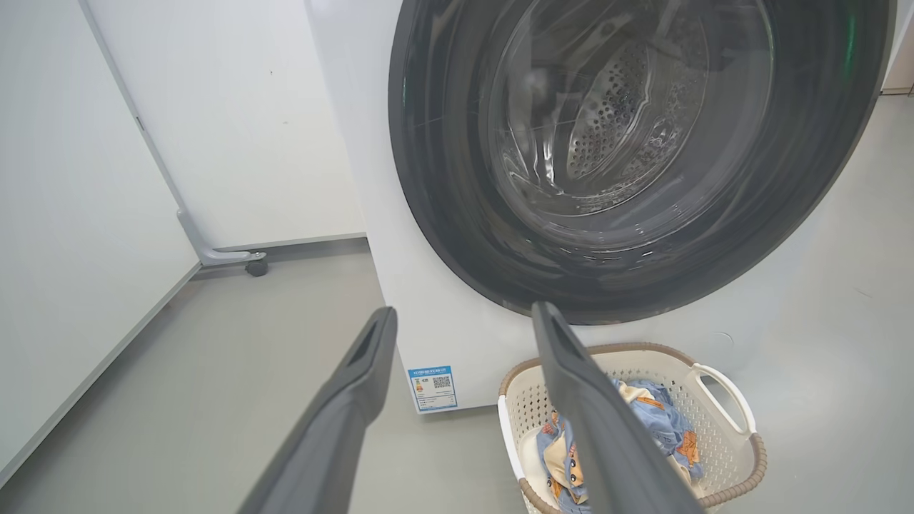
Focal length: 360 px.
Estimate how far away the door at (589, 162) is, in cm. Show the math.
Real size: about 46.0 cm
Edge pixels: (395, 162), (846, 162)
Size in the image = 846 - 395 = 451 px
Depth = focal length * real size / size in the image = 360 * 46.0 / 451 = 36.7 cm
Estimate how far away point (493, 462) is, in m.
0.538
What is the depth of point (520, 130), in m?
0.407
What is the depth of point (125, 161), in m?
0.789
